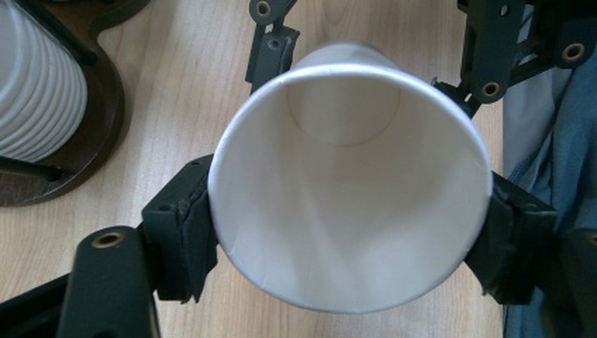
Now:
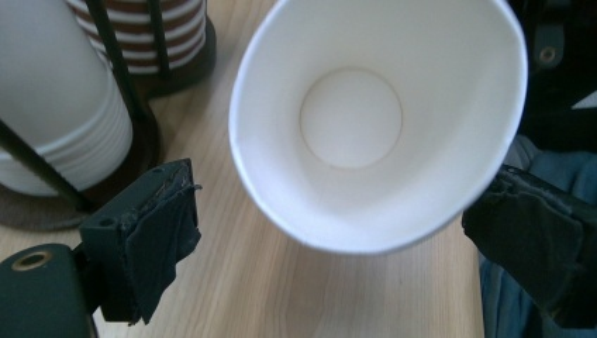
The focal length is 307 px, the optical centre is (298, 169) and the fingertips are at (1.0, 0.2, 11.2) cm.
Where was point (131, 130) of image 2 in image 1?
[82, 78]
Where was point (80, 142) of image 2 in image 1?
[10, 112]
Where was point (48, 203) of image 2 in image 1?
[16, 178]
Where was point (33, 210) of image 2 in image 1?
[2, 186]
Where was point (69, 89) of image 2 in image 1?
out of view
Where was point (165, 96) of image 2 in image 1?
[117, 25]
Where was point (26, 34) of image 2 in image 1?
out of view
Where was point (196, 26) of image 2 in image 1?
out of view
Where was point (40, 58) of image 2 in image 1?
out of view
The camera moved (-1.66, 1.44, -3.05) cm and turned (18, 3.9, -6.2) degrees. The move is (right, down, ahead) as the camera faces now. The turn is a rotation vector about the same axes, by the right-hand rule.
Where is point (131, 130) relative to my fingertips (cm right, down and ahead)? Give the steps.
In image 1: (82, 78)
Lens distortion: small
Corrected for the turn = (82, 78) rotated by (-18, -3.9, 6.2) degrees = (68, 151)
Shift in x = 68 − 131 = -63 px
Pixels from centre = 68 − 298 = -230 px
Depth = (focal length × move right − pixels from centre × move ahead) ÷ shift = (307 × (-1.66) − (-230) × (-3.05)) ÷ (-63) = (-509.62 − 701.5) ÷ (-63) = -1211.12 ÷ (-63) = 19.2 cm
Right of the camera = (x − centre x) × depth ÷ focal length = (131 − 298) × 19.2 ÷ 307 = -10.4 cm
Down from the camera = (y − centre y) × depth ÷ focal length = (130 − 169) × 19.2 ÷ 307 = -2.4 cm
Offset = (right, down, depth) − fingertips = (-10.4, -2.4, 19.2) − (1.0, 0.2, 11.2) = (-11.4, -2.6, 8.0) cm
Would the fingertips close on that exact spot? no
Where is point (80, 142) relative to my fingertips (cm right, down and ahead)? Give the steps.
In image 1: (10, 112)
Lens distortion: small
Corrected for the turn = (10, 112) rotated by (-18, -3.9, 6.2) degrees = (-21, 175)
Shift in x = -21 − 80 = -101 px
Pixels from centre = -21 − 298 = -319 px
Depth = (focal length × move right − pixels from centre × move ahead) ÷ shift = (307 × (-1.66) − (-319) × (-3.05)) ÷ (-101) = (-509.62 − 972.95) ÷ (-101) = -1482.57 ÷ (-101) = 14.7 cm
Right of the camera = (x − centre x) × depth ÷ focal length = (80 − 298) × 14.7 ÷ 307 = -10.4 cm
Down from the camera = (y − centre y) × depth ÷ focal length = (142 − 169) × 14.7 ÷ 307 = -1.3 cm
Offset = (right, down, depth) − fingertips = (-10.4, -1.3, 14.7) − (1.0, 0.2, 11.2) = (-11.4, -1.5, 3.5) cm
Would the fingertips close on that exact spot? no
